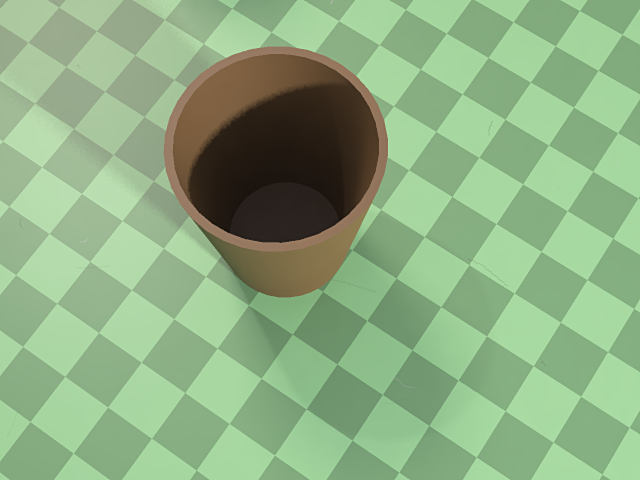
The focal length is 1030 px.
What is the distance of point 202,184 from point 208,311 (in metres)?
0.063

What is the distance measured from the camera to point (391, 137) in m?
0.446

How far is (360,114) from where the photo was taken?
1.175 feet

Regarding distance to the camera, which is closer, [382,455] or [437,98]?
[382,455]

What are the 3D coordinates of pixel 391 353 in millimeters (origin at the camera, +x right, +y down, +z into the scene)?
(29, 45, 415)

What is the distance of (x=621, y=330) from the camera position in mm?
417

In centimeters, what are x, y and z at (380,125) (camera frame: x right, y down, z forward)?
(2.0, -3.8, 34.5)

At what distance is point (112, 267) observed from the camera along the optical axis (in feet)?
1.401

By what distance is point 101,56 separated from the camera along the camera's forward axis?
1.506 ft

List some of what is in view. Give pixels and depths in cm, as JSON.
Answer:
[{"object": "cup", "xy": [277, 164], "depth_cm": 42.1}]

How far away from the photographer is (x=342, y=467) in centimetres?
40.0

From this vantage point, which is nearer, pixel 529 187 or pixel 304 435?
pixel 304 435

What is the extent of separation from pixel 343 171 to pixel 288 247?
0.251 ft

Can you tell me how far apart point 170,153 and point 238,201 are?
0.088 metres

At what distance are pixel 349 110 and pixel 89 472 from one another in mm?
172

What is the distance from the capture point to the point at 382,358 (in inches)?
16.30

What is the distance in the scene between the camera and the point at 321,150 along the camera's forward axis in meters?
0.403

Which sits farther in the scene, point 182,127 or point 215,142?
point 215,142
